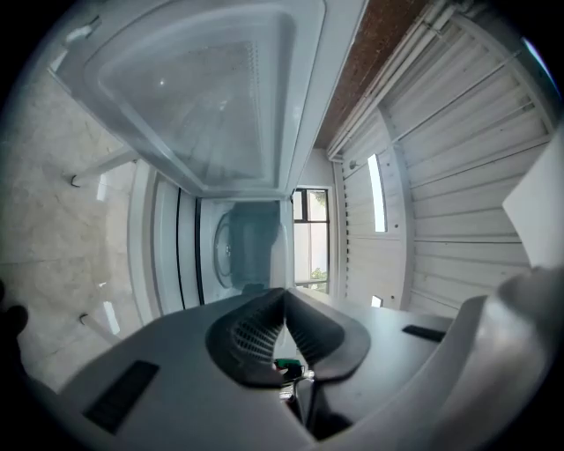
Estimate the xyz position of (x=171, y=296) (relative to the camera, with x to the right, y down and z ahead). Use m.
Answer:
(-0.223, 0.147, 0.199)

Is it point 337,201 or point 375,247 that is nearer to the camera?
point 375,247

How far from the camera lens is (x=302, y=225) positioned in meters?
3.40

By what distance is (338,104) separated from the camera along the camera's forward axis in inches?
71.75

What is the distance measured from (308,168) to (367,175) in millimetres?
1457

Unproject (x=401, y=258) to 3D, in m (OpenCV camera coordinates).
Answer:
(1.542, 0.462, 1.365)

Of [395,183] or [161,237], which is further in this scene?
[395,183]

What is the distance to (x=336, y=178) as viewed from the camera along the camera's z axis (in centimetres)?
319.5

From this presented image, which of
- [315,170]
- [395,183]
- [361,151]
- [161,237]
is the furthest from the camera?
[315,170]

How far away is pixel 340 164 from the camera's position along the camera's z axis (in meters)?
3.23

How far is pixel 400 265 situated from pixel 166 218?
7.182 feet

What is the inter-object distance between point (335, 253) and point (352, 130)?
2.81 meters

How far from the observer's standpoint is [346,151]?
9.493ft

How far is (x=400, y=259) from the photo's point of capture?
4.534 feet

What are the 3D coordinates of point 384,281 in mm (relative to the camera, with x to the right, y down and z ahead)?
(1729, 994, 1834)

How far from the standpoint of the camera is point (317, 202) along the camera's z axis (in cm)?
345.9

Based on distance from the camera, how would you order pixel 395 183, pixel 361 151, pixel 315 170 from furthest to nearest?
pixel 315 170
pixel 361 151
pixel 395 183

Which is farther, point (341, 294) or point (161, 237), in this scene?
point (341, 294)

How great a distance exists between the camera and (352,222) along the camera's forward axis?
291.9cm

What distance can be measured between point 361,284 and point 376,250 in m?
0.90

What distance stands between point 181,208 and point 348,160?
351.5 centimetres

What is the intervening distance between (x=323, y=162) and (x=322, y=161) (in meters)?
0.03

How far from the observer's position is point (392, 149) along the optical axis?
1.40 m
